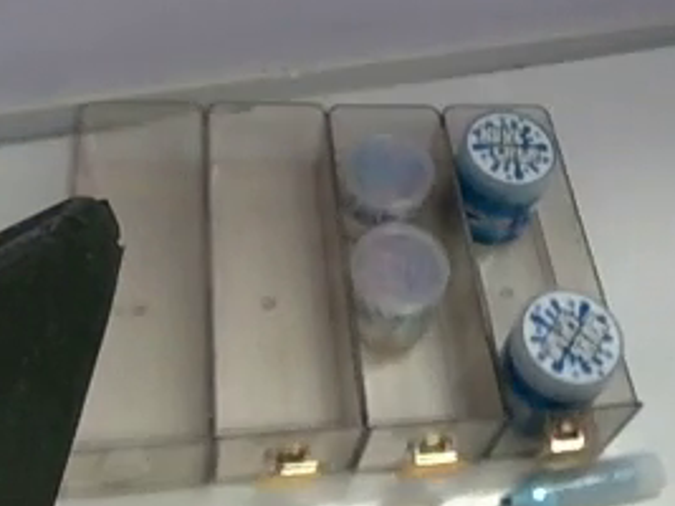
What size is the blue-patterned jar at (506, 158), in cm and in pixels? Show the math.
Physical size ≈ 8.8 cm
Endpoints: (506, 112), (506, 241)
Size in the image = 241 - 112 = 129 px
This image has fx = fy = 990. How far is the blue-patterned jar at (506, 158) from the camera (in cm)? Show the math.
Depth = focal length * physical size / size in the image = 990 * 8.8 / 129 = 67.5 cm
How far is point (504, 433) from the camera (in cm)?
55.9
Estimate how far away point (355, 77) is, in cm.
77.1
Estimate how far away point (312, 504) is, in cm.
54.8
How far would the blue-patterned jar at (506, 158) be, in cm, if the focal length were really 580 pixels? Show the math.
Depth = focal length * physical size / size in the image = 580 * 8.8 / 129 = 39.6 cm
